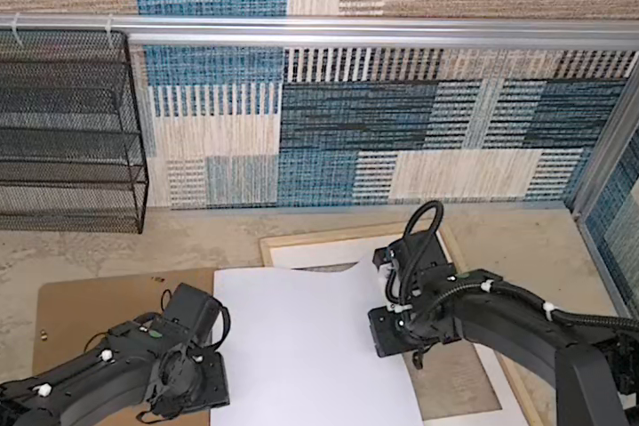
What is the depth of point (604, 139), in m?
1.129
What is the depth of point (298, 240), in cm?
117.8
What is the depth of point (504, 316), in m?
0.661
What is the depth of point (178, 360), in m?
0.711
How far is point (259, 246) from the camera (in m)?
1.167
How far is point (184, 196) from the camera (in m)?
1.251
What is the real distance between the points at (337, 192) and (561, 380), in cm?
74.7
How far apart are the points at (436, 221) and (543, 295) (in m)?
0.405
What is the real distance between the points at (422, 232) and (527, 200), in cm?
56.3
